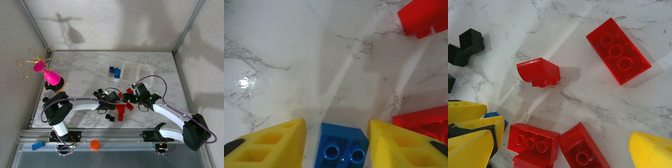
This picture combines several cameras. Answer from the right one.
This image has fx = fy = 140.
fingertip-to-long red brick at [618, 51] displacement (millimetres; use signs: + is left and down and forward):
-58, -45, +71
